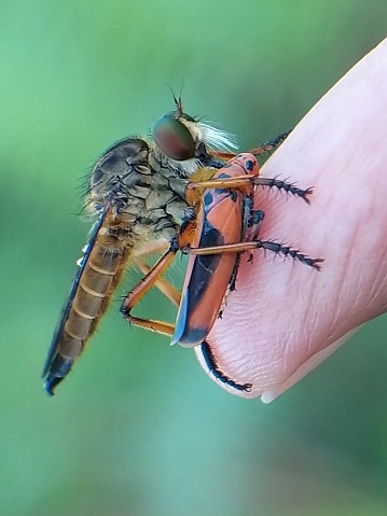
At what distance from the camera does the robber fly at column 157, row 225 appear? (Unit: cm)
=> Roughly 7.1 centimetres.
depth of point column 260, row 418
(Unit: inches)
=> Roughly 3.4 inches.
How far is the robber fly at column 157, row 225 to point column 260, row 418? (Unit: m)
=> Roughly 0.021 metres.
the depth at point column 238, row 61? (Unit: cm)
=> Roughly 9.2 centimetres.
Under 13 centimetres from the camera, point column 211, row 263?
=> Yes.
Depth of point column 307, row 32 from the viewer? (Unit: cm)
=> Roughly 9.0 centimetres.
